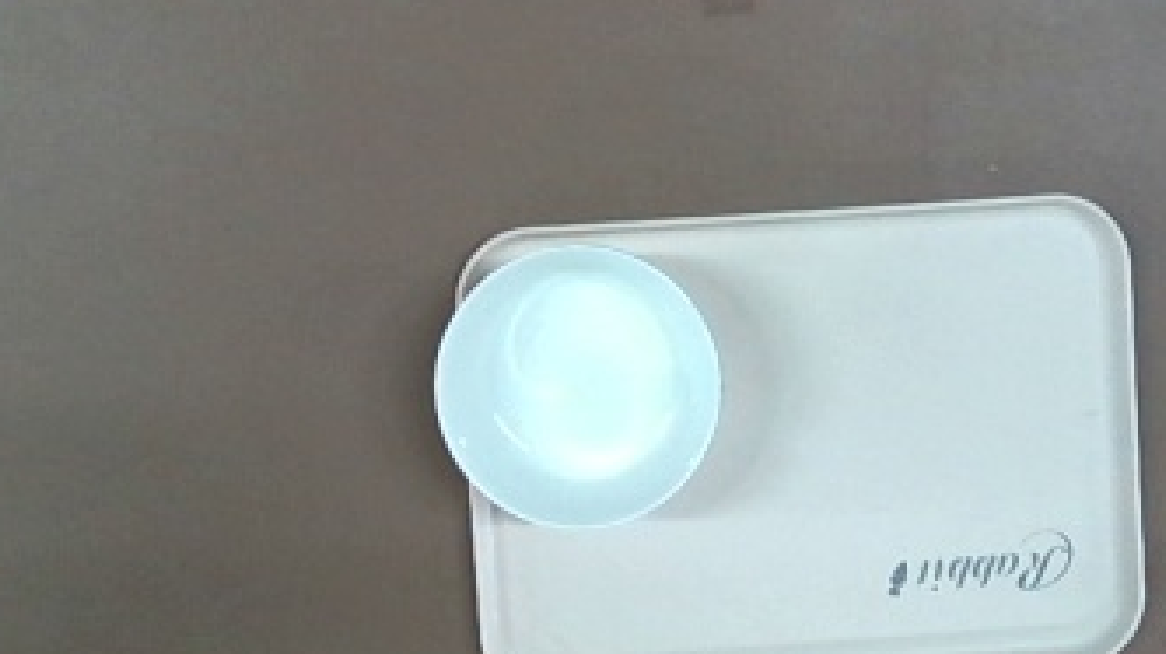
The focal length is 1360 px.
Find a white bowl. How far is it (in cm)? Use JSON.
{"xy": [575, 379], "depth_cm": 60.0}
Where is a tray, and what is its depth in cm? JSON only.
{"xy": [908, 508], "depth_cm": 62.4}
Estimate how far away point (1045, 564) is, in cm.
62.6
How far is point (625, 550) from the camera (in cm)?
62.3
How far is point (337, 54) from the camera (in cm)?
61.2
